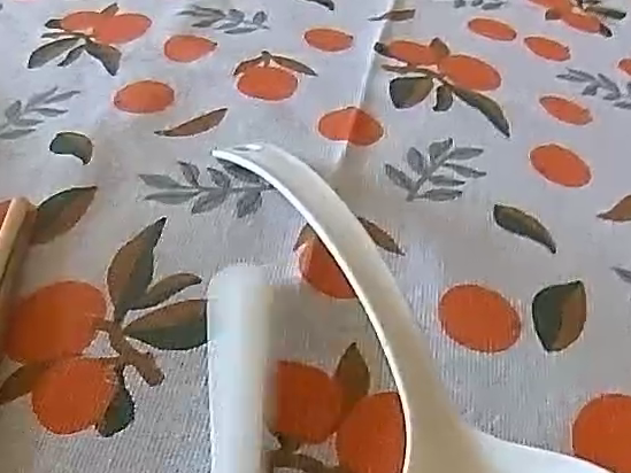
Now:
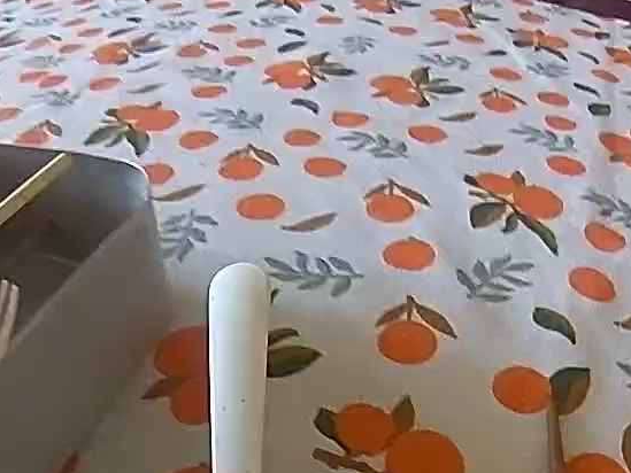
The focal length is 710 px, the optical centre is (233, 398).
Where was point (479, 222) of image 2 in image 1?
[38, 61]
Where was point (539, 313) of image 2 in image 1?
[59, 139]
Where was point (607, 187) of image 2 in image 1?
out of view
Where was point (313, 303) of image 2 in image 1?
out of view
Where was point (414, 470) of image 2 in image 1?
out of view
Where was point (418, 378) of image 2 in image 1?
out of view
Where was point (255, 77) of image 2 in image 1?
out of view
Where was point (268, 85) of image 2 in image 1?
out of view
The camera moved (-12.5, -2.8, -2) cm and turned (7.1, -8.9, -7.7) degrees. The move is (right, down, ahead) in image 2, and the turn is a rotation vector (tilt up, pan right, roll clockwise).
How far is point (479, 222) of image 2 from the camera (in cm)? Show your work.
Same point in image 1: (38, 61)
Lens distortion: too large to triangulate
Estimated depth: about 28.5 cm
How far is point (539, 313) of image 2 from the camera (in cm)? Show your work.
Same point in image 1: (59, 139)
Lens distortion: too large to triangulate
Estimated depth: about 24.5 cm
